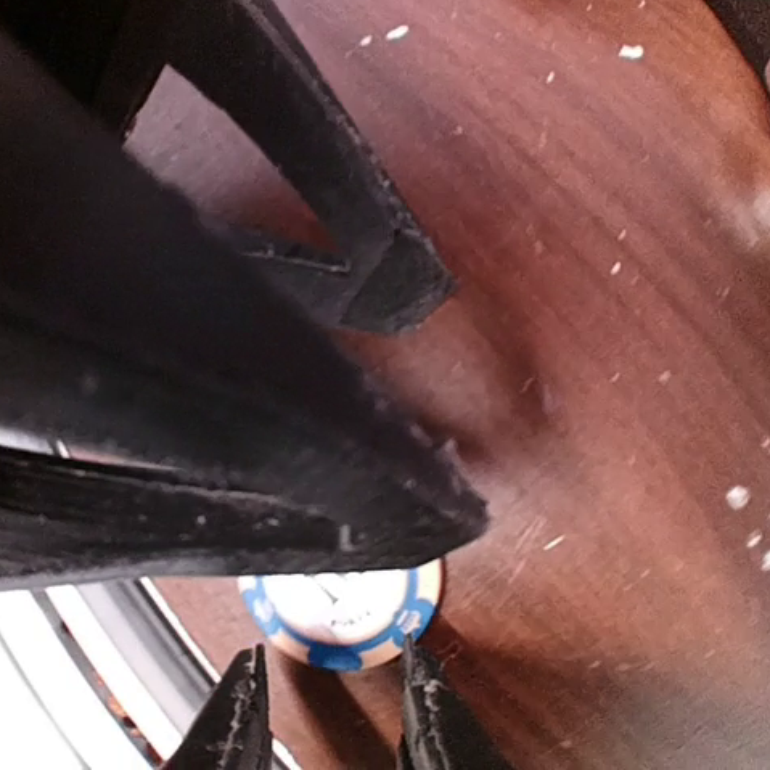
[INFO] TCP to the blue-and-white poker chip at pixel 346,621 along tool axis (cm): 0.8
